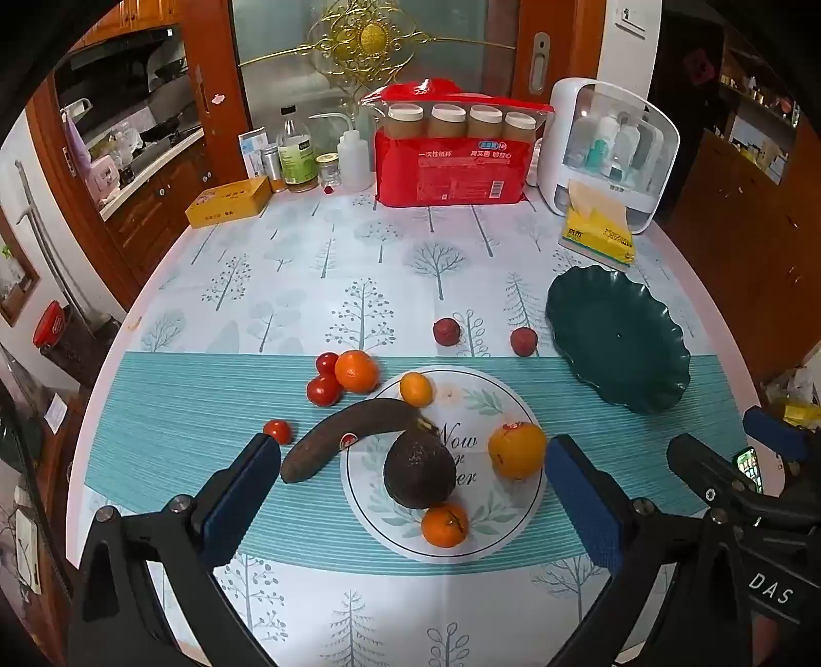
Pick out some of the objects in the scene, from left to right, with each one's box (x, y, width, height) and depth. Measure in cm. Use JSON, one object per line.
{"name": "yellow cardboard box", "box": [186, 176, 86, 52], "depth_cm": 51.3}
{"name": "red tomato", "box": [263, 419, 29, 26], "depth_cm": 27.9}
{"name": "clear bottle green label", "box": [279, 139, 38, 46], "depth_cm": 53.0}
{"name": "brown banana", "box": [280, 398, 158, 85], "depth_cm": 27.2}
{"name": "red tomato", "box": [306, 375, 37, 32], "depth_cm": 30.1}
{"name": "red tomato", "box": [316, 352, 22, 24], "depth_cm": 32.1}
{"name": "orange fruit", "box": [334, 350, 45, 44], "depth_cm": 30.0}
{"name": "round white placemat", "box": [341, 366, 205, 197], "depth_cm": 31.8}
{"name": "red plastic package", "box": [361, 79, 192, 128], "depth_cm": 46.3}
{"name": "dark avocado", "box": [383, 427, 74, 82], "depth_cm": 22.9}
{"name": "orange fruit", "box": [399, 372, 34, 36], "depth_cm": 30.2}
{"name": "orange fruit", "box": [421, 503, 48, 45], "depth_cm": 21.9}
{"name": "orange fruit", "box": [488, 422, 58, 58], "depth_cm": 24.5}
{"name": "white cup storage box", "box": [537, 77, 142, 156], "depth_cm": 43.4}
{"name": "dark green scalloped plate", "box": [546, 266, 145, 148], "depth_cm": 35.5}
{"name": "yellow tissue pack", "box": [559, 181, 76, 89], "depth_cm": 42.6}

